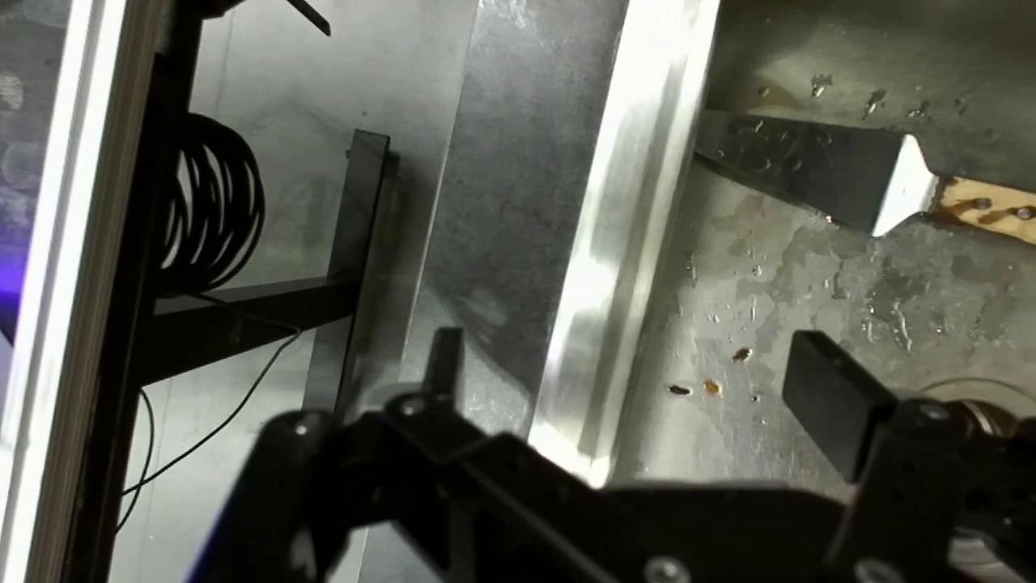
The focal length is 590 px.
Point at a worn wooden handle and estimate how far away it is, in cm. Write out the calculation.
Location: (994, 207)
Endpoints: (984, 229), (997, 186)
Apparent size = √((997 - 984)² + (229 - 186)²) = 45 px
True size ≈ 2.4 cm
Depth = focal length × true size / apparent size = 590 × 2.4 / 45 = 31.5 cm
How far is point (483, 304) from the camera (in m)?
0.236
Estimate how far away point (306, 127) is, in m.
1.113
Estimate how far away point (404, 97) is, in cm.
109.8
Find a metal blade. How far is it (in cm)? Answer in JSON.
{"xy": [851, 171], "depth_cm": 34.3}
